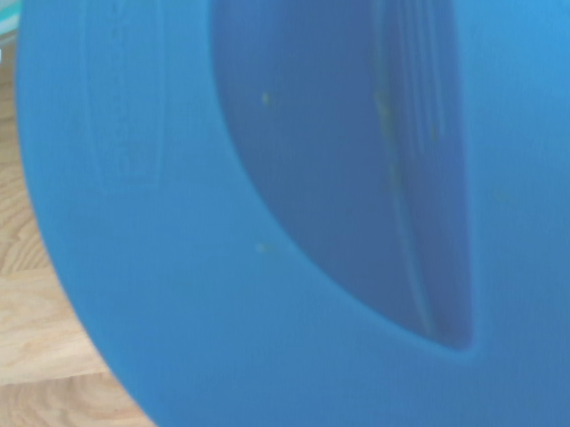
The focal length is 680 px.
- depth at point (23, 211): 12.8 in.
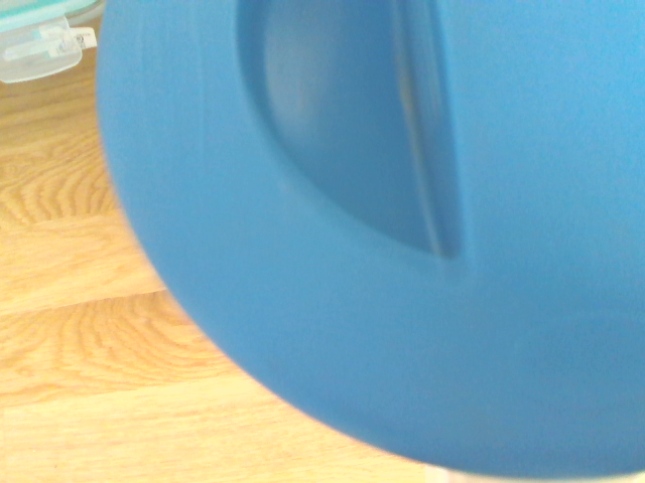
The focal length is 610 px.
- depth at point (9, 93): 14.7 in.
